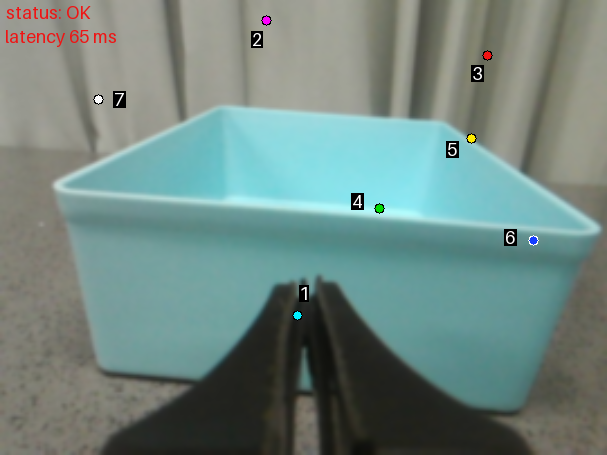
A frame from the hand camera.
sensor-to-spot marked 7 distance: 67.6 centimeters.
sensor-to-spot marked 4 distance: 51.9 centimeters.
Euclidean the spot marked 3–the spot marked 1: 67.7 centimeters.
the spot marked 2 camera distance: 65.0 centimeters.
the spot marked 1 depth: 11.0 centimeters.
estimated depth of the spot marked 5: 72.3 centimeters.
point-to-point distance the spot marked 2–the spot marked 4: 32.2 centimeters.
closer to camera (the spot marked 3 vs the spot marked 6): The spot marked 6.
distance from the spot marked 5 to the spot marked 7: 56.1 centimeters.
